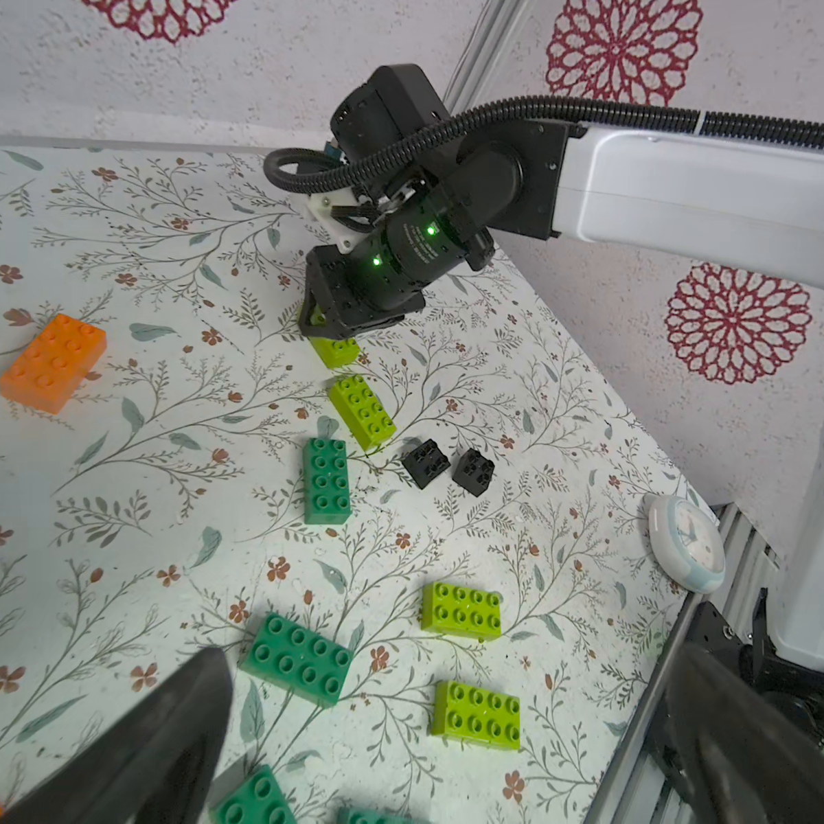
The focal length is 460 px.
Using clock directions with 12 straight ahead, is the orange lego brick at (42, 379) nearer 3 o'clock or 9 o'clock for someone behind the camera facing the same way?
9 o'clock

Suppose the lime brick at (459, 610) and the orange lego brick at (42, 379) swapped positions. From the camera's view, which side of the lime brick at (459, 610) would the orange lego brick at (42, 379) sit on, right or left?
Right

